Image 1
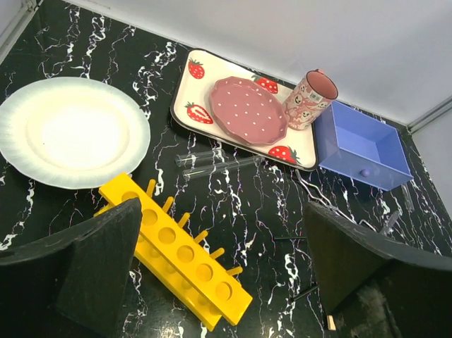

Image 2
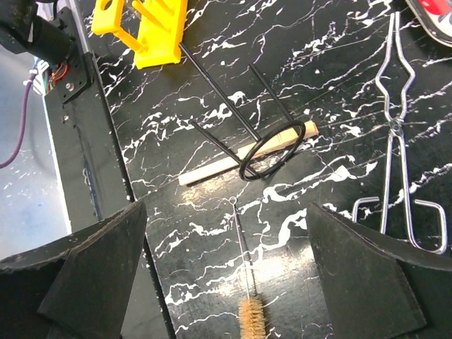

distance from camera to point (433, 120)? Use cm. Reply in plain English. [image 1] Roughly 92.9 centimeters from the viewpoint.
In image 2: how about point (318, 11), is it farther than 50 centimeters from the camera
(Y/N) N.
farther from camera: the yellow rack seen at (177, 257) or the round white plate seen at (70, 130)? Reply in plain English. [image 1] the round white plate
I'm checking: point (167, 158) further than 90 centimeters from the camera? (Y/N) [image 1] N.
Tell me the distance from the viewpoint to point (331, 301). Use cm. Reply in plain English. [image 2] Roughly 11.4 centimeters.
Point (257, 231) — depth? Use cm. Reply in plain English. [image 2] Close to 31.2 centimeters.
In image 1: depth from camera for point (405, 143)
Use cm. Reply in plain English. It's roughly 88.6 centimeters from the lens.
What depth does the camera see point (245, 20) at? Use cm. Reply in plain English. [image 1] Looks like 66.5 centimeters.
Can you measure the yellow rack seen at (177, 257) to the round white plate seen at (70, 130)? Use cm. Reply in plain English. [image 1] About 27.7 centimeters apart.
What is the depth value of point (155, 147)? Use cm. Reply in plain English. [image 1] Its depth is about 49.9 centimeters.
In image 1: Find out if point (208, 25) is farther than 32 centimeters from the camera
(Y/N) Y.
